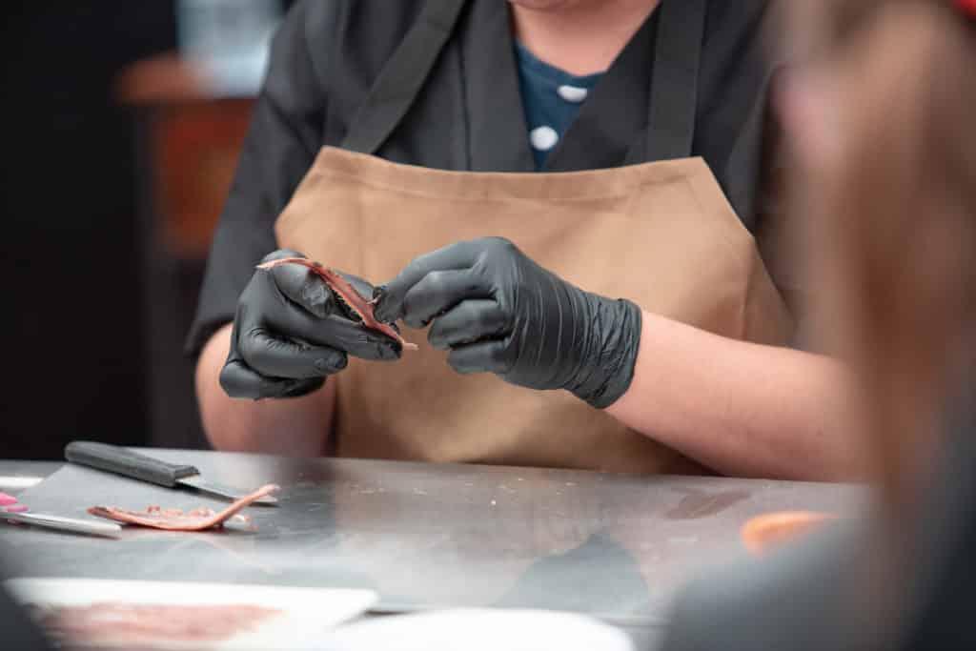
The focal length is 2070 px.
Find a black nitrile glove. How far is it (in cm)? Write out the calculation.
Position in the image: (517, 319)
Endpoints: (396, 278), (634, 362)
Apparent size = √((634 - 396)² + (362 - 278)²) = 252 px
Real size ≈ 17.9 cm
Distance = focal length · real size / apparent size = 2070 · 17.9 / 252 = 147.0 cm
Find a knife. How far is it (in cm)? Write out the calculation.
Position in the image: (147, 469)
Endpoints: (65, 447), (275, 501)
Apparent size = √((275 - 65)² + (501 - 447)²) = 217 px
Real size ≈ 15.6 cm
Distance = focal length · real size / apparent size = 2070 · 15.6 / 217 = 148.8 cm
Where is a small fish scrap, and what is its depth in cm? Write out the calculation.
Position in the image: (184, 518)
Endpoints: (88, 512), (277, 488)
Apparent size = √((277 - 88)² + (512 - 488)²) = 191 px
Real size ≈ 12.6 cm
Distance = focal length · real size / apparent size = 2070 · 12.6 / 191 = 136.6 cm
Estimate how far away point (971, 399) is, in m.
0.925
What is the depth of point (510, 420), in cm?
154.2
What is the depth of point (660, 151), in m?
1.557
